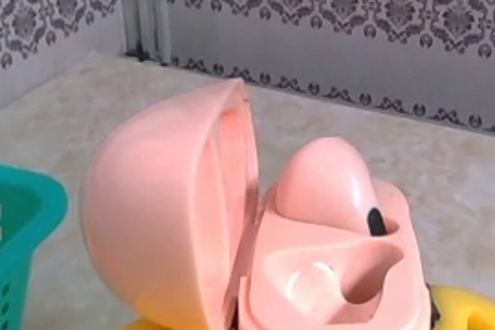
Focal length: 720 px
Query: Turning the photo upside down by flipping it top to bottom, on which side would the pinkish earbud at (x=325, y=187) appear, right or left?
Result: Right
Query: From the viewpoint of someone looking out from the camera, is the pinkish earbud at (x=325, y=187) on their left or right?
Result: Right
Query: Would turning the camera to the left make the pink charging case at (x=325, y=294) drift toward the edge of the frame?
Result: Yes
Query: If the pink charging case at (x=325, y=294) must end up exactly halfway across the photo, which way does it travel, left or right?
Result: Left
